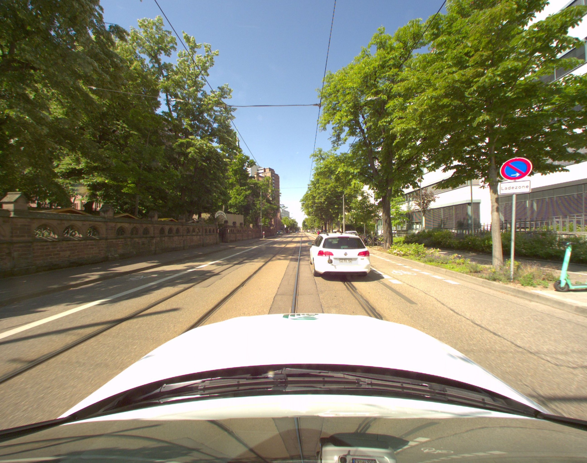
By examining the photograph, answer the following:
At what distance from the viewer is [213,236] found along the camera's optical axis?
24.1 m

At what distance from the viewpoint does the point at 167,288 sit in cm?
614

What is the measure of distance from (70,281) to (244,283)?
591 cm

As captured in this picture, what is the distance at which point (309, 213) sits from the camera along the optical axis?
6164cm

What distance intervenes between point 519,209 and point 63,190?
107 ft

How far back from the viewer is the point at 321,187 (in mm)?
35705

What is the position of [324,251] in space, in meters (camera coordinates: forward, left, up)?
(6.18, -0.76, -0.60)

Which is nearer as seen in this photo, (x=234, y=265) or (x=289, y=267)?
(x=289, y=267)

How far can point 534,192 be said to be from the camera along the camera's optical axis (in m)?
17.1

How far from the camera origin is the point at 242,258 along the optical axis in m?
13.0

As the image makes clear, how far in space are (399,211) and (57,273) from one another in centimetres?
3421

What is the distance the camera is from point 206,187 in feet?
77.8

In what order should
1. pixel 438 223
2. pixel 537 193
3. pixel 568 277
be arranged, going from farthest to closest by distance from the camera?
pixel 438 223 > pixel 537 193 > pixel 568 277

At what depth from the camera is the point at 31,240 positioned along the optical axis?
787cm

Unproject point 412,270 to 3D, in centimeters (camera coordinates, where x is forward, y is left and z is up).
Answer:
(843, -440, -152)

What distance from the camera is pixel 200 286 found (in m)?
6.31

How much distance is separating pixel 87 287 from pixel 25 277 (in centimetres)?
279

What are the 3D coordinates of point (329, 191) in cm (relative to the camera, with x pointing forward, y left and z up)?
(3403, -497, 590)

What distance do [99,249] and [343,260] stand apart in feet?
38.4

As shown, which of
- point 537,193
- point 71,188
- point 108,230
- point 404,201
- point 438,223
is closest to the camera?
point 108,230

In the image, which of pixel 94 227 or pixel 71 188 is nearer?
pixel 94 227

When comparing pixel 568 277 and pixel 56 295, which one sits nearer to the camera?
pixel 568 277

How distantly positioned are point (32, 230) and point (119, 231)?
399 cm
